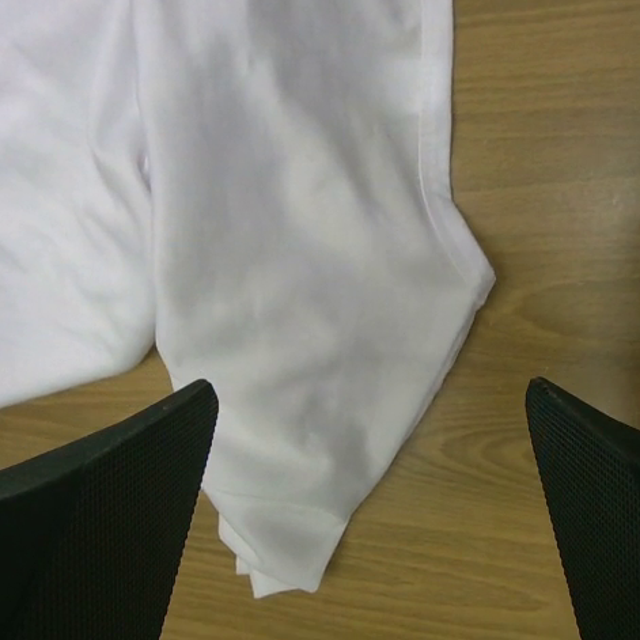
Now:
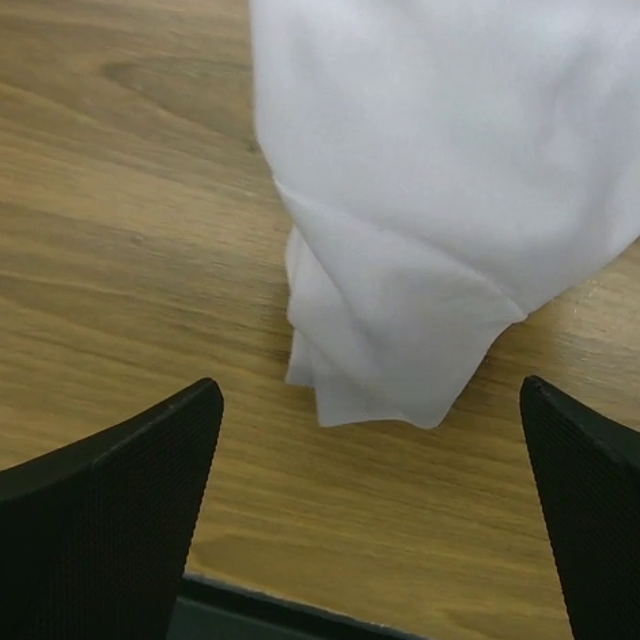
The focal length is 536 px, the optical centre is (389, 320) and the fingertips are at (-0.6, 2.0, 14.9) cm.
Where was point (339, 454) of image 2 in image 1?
[280, 616]
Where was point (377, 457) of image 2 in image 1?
[302, 615]
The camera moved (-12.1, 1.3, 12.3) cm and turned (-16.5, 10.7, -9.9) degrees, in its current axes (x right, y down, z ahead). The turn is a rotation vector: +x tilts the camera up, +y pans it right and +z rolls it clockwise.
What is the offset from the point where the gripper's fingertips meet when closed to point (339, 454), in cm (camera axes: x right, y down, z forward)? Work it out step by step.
Match in image 1: (280, 616)
Lens distortion: small
Without the rotation = (280, 616) rotated by (16.5, -10.7, 9.9) degrees = (152, 420)
Disparity in x = 152 - 339 = -187 px
Pixels from centre = 152 - 389 = -237 px
Depth = (focal length × move right - pixels from centre × move ahead) / disparity = (536 × (-12.1) - (-237) × 12.3) / (-187) = (-6485.6 - (-2915.1)) / (-187) = -3570.5 / (-187) = 19.1 cm
Right of the camera = (x - centre x) × depth / focal length = (339 - 389) × 19.1 / 536 = -1.8 cm
Down from the camera = (y - centre y) × depth / focal length = (454 - 320) × 19.1 / 536 = 4.8 cm
Offset = (right, down, depth) - fingertips = (-1.8, 4.8, 19.1) - (-0.6, 2.0, 14.9) = (-1.2, 2.8, 4.2) cm
If I closed now, would that point be between the fingertips? no
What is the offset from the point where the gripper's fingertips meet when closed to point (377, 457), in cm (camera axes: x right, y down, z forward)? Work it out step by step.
Match in image 1: (302, 615)
Lens distortion: small
Without the rotation = (302, 615) rotated by (16.5, -10.7, 9.9) degrees = (174, 422)
Disparity in x = 174 - 377 = -203 px
Pixels from centre = 174 - 389 = -215 px
Depth = (focal length × move right - pixels from centre × move ahead) / disparity = (536 × (-12.1) - (-215) × 12.3) / (-203) = (-6485.6 - (-2644.5)) / (-203) = -3841.1 / (-203) = 18.9 cm
Right of the camera = (x - centre x) × depth / focal length = (377 - 389) × 18.9 / 536 = -0.4 cm
Down from the camera = (y - centre y) × depth / focal length = (457 - 320) × 18.9 / 536 = 4.8 cm
Offset = (right, down, depth) - fingertips = (-0.4, 4.8, 18.9) - (-0.6, 2.0, 14.9) = (0.2, 2.8, 4.0) cm
If I closed now, would that point be between the fingertips? no
